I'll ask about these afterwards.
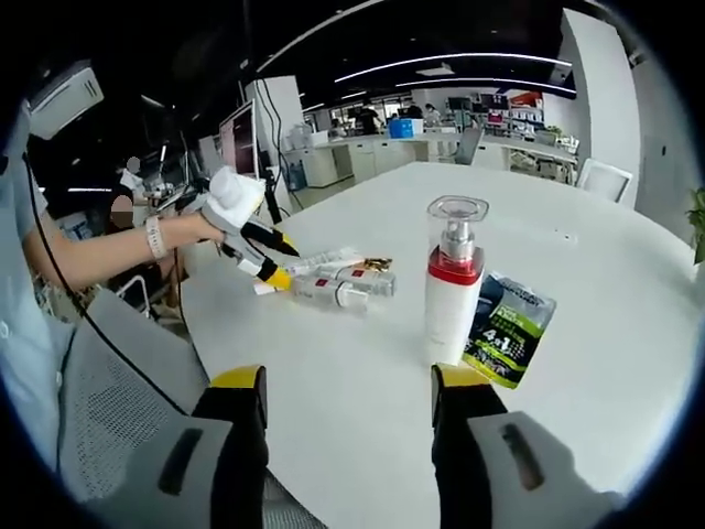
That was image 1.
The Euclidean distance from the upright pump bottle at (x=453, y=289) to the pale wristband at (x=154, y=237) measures 35.2 cm.
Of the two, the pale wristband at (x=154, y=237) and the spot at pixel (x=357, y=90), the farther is the spot at pixel (x=357, y=90).
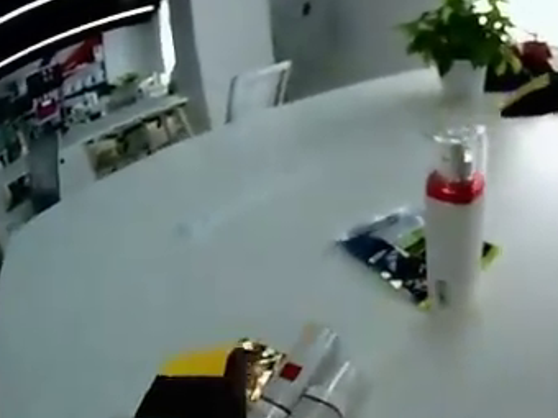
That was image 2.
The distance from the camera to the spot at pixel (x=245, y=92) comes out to 122.1 cm.
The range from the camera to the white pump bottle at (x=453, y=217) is 21.8 cm.
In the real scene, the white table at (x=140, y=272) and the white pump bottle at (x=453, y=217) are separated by 41.5 cm, point to point.
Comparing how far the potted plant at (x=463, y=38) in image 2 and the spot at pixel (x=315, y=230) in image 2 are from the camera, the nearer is the spot at pixel (x=315, y=230) in image 2.
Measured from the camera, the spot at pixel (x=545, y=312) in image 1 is 21.7 cm away.
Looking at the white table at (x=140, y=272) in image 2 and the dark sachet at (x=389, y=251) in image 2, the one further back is the white table.
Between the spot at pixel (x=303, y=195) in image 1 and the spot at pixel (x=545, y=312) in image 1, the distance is 369.2 cm.
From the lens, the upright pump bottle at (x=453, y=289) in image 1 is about 14.6 cm away.
